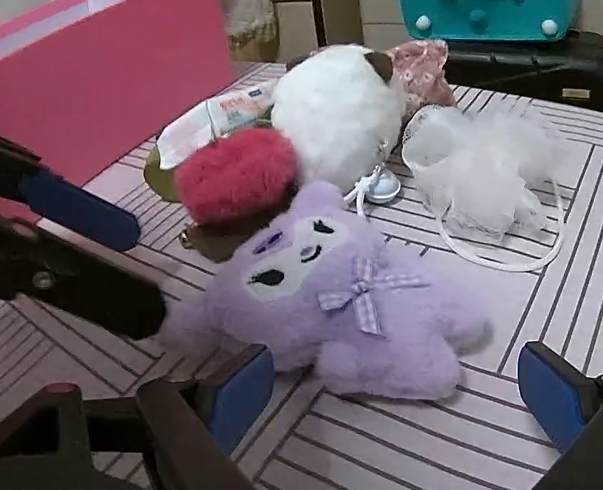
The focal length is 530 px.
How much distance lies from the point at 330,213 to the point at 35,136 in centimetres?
22.0

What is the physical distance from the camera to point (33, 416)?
3.16 inches

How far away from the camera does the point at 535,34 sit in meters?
0.793

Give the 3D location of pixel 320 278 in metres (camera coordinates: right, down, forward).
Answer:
(0.007, 0.012, 0.188)

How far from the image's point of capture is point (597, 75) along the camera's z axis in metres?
0.756

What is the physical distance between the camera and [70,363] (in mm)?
223

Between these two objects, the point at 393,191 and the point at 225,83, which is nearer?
the point at 393,191

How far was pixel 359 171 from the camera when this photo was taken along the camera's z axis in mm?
268

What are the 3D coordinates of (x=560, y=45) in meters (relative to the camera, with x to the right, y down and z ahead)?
(0.437, -0.348, 0.800)

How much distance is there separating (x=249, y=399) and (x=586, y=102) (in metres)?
0.868

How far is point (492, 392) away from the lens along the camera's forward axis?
0.576 feet

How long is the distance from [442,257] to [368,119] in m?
0.077

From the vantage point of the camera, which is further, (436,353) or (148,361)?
(148,361)

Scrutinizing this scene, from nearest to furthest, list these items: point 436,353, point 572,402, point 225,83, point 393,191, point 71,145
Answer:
1. point 572,402
2. point 436,353
3. point 393,191
4. point 71,145
5. point 225,83

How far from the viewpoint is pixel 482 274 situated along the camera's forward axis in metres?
0.225

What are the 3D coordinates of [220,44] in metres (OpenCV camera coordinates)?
(-0.076, -0.175, 0.447)

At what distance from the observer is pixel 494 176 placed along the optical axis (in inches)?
8.95

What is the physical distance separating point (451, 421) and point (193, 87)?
1.172 feet

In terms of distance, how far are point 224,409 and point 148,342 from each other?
0.429 ft

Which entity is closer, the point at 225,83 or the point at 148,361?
the point at 148,361

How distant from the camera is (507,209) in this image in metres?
0.225

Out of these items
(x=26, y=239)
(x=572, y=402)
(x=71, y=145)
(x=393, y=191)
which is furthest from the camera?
(x=71, y=145)

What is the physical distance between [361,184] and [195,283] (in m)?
0.096
